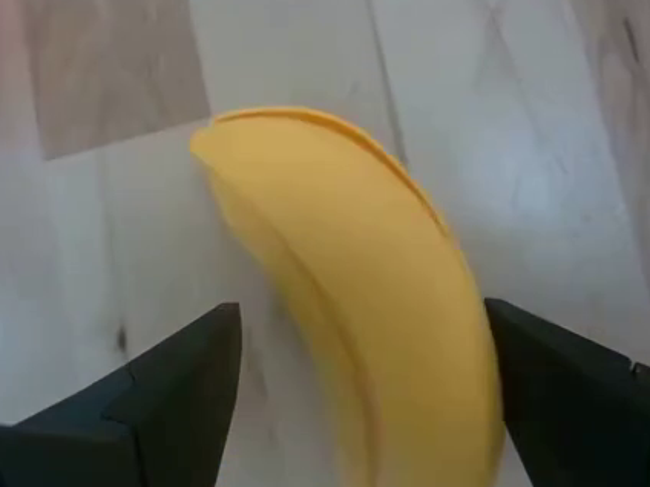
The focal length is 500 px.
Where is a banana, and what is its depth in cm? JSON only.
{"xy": [341, 228], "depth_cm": 8.9}
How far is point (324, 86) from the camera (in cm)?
11.8
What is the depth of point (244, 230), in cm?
10.2
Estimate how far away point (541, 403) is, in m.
0.081
